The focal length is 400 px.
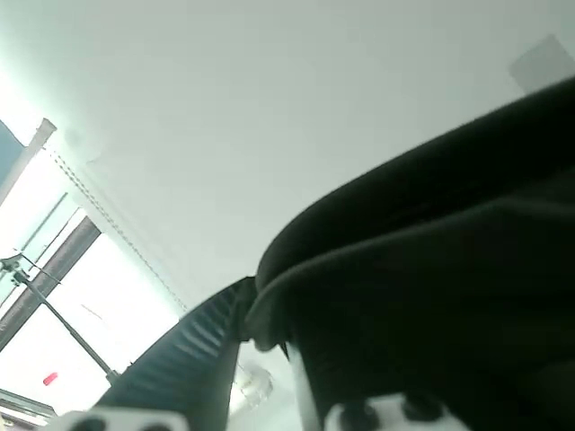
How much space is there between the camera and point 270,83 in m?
0.612

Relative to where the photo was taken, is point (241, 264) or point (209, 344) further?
point (241, 264)

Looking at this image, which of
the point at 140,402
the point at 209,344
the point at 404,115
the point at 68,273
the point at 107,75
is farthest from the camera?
the point at 68,273

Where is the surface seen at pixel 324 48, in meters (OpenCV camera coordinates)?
(0.056, -0.245, 0.592)

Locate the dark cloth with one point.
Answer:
[431, 270]

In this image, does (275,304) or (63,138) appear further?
(63,138)

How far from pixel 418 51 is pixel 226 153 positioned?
317mm

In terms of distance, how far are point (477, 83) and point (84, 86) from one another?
1.956 feet

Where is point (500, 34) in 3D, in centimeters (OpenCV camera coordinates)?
(29.4, -24.9, 55.6)

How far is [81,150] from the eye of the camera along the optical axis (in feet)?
2.201

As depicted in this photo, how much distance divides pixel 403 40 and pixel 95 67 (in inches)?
18.63

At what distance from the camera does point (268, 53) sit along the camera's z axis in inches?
23.81

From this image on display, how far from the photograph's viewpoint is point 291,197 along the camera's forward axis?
2.088 ft

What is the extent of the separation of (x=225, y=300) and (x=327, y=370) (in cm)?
4.2

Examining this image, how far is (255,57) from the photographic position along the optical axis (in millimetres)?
608

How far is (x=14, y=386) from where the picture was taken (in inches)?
58.17

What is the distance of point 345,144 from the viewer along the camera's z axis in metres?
0.611

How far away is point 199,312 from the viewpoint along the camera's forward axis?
0.112 metres
